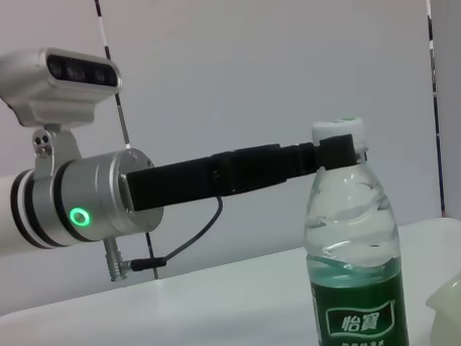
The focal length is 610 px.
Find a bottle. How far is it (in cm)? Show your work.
Position in the image: (352, 244)
Opposite edges: (307, 270), (400, 261)
Size in pixels = sqrt((400 - 307)^2 + (270 - 261)^2) = 93 px
Actual size: about 5.9 cm
Distance = focal length * actual size / size in pixels = 610 * 5.9 / 93 = 38.7 cm
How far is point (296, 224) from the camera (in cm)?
83.1
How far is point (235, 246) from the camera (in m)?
0.815
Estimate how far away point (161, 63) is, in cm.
73.7
